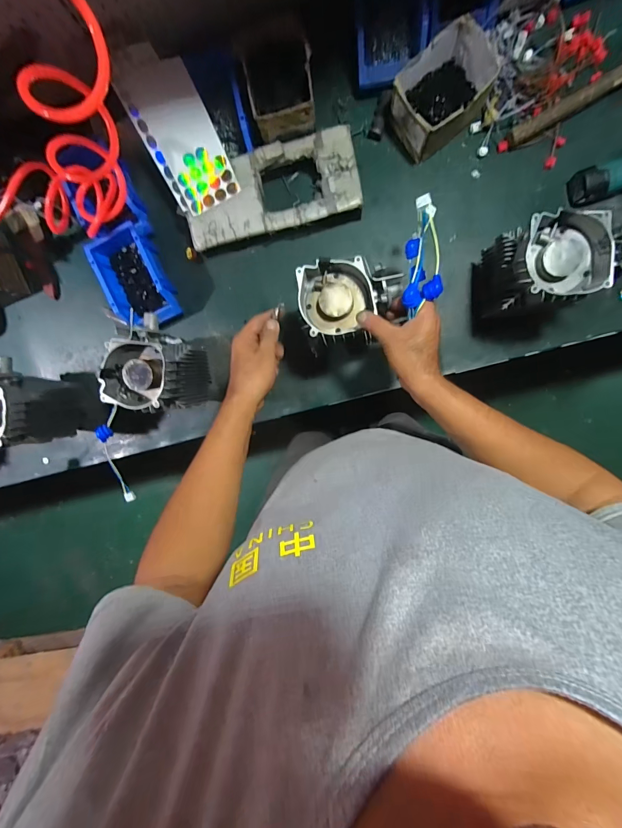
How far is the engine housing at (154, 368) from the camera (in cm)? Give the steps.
Endpoints: (97, 374), (210, 374)
Real span ≈ 21.8 cm
Span in pixels = 210 - 97 = 113 px
Focal length ≈ 340 px
Depth = focal length × real span / span in pixels = 340 × 21.8 / 113 = 65.6 cm
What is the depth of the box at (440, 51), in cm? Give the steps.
Endpoints: (396, 135), (492, 43)
Real span ≈ 23.2 cm
Span in pixels = √((492 - 396)² + (135 - 43)²) = 133 px
Depth = focal length × real span / span in pixels = 340 × 23.2 / 133 = 59.3 cm
